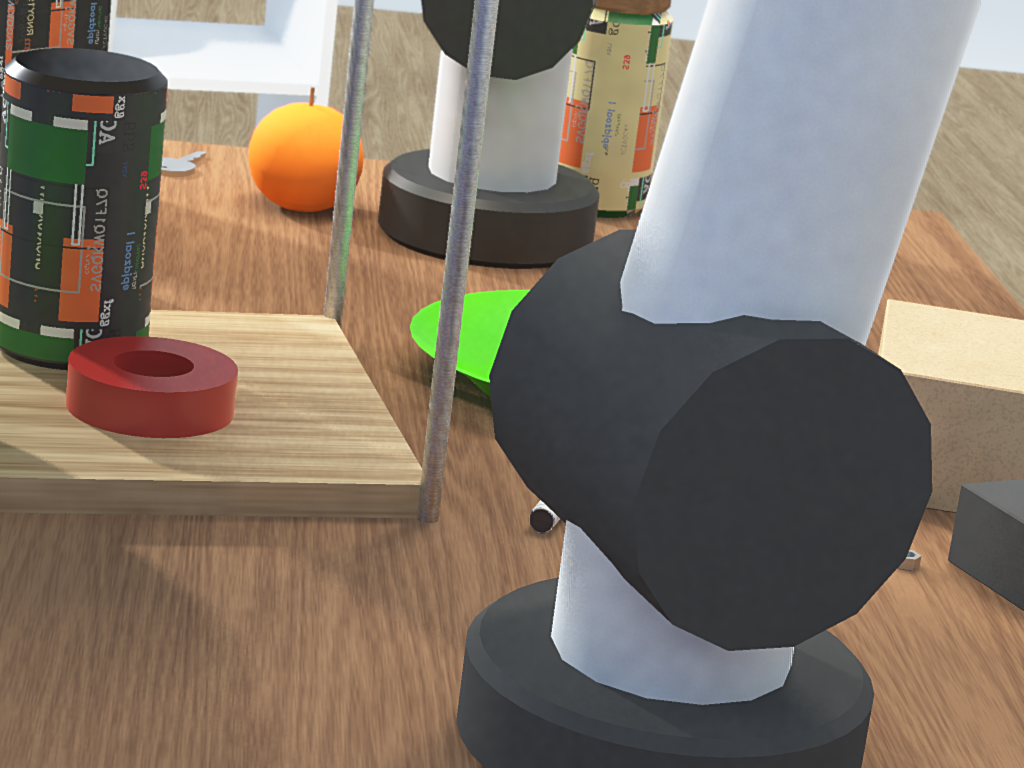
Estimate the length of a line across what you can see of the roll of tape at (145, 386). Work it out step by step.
Actual size ≈ 6.6 cm
Edges: (67, 381), (235, 393)
Size in the image = √((235 − 67)² + (393 − 381)²) = 168 px
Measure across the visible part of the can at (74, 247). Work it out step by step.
Actual size ≈ 13.2 cm
Edges: (66, 369), (88, 49)
Size in the image = √((88 − 66)² + (369 − 49)²) = 321 px
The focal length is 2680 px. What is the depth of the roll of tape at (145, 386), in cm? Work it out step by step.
Depth = focal length × actual size ÷ size in the image = 2680 × 6.6 ÷ 168 = 105.3 cm
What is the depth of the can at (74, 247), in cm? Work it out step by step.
Depth = focal length × actual size ÷ size in the image = 2680 × 13.2 ÷ 321 = 110.2 cm
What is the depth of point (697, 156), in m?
0.786
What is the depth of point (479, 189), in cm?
137.3
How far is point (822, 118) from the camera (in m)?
0.768
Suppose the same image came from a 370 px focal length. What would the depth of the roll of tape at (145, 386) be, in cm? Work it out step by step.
Depth = focal length × actual size ÷ size in the image = 370 × 6.6 ÷ 168 = 14.5 cm
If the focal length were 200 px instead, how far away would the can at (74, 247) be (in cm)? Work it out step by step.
Depth = focal length × actual size ÷ size in the image = 200 × 13.2 ÷ 321 = 8.2 cm
